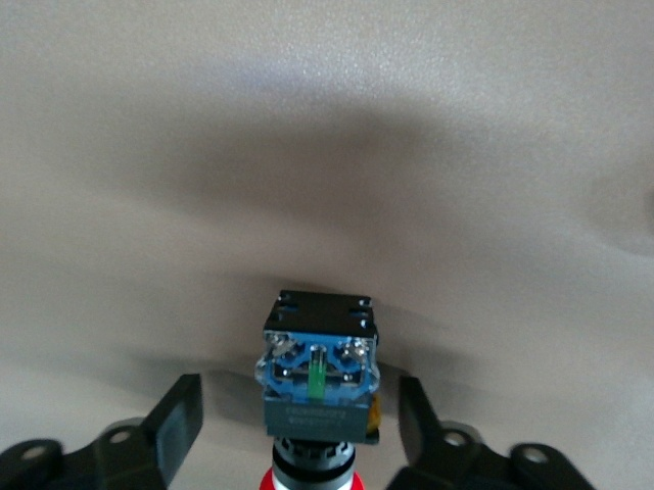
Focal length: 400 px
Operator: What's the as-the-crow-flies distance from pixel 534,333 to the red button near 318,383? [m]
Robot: I get 0.079 m.
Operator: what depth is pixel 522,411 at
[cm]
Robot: Roughly 14.9 cm.
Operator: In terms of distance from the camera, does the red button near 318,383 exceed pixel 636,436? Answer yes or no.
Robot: No.
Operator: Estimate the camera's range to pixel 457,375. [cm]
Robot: It's roughly 14.5 cm from the lens.
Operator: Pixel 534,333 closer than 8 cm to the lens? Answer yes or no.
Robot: No.
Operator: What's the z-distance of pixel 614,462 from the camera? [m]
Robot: 0.154 m, roughly.
